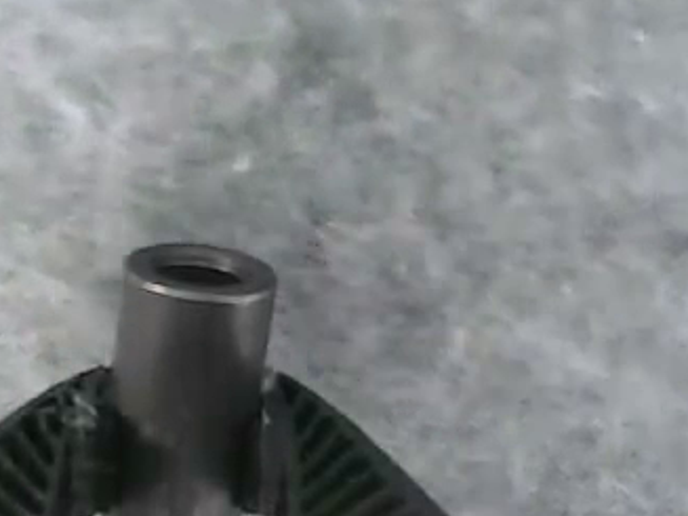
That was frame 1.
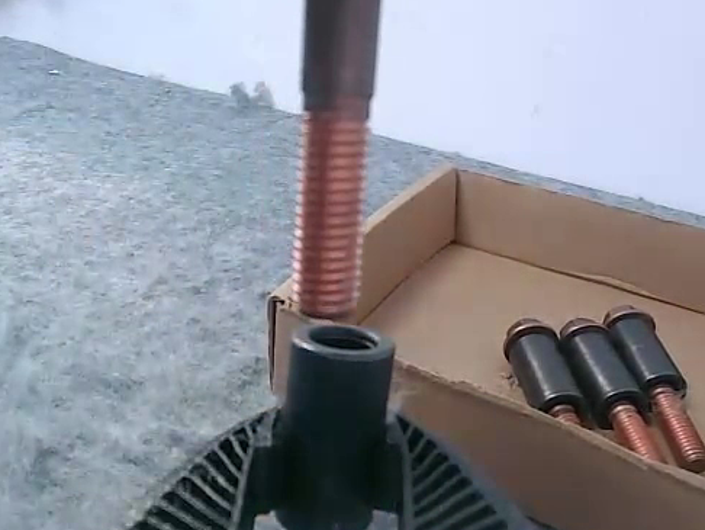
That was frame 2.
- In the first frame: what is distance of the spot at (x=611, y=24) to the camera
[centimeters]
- 12.2 cm
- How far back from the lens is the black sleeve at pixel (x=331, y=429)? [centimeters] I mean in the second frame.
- 11.7 cm
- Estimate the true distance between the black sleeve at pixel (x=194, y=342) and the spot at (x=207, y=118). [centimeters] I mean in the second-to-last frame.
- 3.0 cm
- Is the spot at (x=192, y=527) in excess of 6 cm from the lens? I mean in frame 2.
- yes
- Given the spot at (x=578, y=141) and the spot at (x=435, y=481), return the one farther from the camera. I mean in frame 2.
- the spot at (x=578, y=141)
